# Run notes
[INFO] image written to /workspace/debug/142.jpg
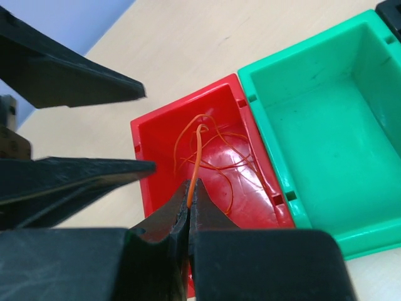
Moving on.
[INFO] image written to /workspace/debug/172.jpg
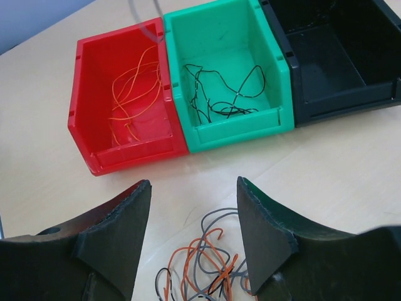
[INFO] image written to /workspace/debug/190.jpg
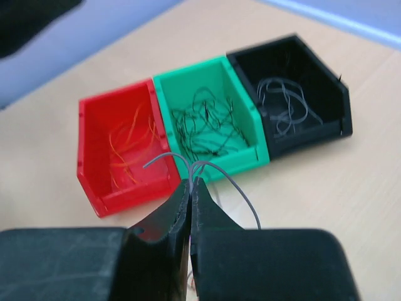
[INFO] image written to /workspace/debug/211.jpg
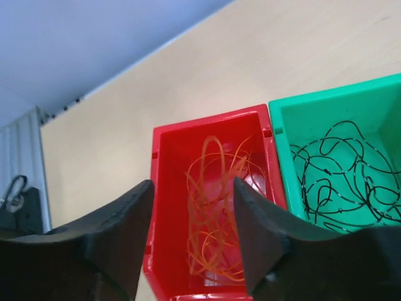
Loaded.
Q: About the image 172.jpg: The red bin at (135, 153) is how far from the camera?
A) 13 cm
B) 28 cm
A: B
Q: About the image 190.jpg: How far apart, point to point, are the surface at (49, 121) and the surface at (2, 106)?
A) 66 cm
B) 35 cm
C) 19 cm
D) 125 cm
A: C
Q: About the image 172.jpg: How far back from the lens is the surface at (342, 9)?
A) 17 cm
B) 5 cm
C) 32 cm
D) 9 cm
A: C
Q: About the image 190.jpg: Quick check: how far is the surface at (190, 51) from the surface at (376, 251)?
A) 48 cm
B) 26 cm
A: A
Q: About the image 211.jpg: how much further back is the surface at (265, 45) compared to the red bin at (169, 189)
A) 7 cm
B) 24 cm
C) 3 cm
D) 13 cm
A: D
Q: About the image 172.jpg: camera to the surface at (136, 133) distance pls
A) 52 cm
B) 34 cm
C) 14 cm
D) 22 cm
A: B
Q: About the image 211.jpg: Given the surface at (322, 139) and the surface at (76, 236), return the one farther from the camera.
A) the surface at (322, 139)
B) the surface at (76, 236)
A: A
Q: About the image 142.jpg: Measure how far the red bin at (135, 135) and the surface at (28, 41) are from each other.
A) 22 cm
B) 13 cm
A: B
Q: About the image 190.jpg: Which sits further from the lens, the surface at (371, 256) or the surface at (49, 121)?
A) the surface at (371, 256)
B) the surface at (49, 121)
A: B
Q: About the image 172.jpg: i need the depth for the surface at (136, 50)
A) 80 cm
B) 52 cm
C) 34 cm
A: C
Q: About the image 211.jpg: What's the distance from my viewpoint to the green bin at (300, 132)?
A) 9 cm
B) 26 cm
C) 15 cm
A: B
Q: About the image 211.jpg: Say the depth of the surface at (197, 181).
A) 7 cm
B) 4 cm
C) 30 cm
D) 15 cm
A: C
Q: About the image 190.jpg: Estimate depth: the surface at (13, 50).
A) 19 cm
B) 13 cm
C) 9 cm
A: A
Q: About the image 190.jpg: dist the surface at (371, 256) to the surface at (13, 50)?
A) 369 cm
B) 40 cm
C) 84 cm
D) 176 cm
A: B
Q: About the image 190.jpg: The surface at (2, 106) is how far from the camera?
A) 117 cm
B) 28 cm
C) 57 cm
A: C
